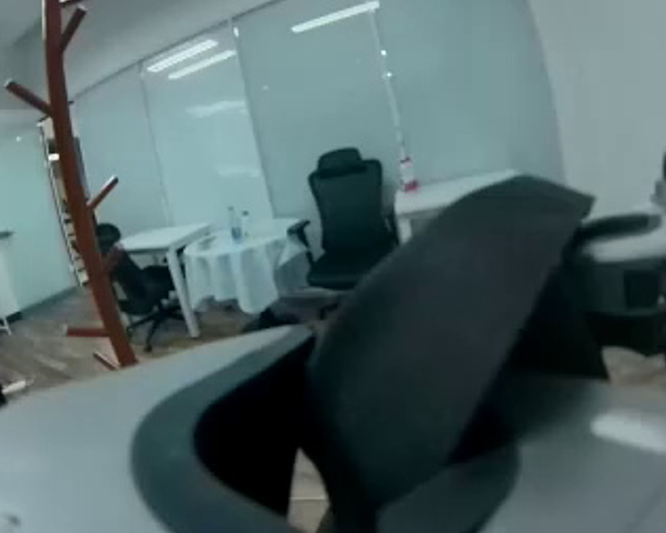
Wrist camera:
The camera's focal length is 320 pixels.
how far away is pixel (51, 327) from the camera in this shot
Measure in meters.
2.80 m
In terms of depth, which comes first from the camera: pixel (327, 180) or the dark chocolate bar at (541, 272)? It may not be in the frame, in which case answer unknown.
unknown
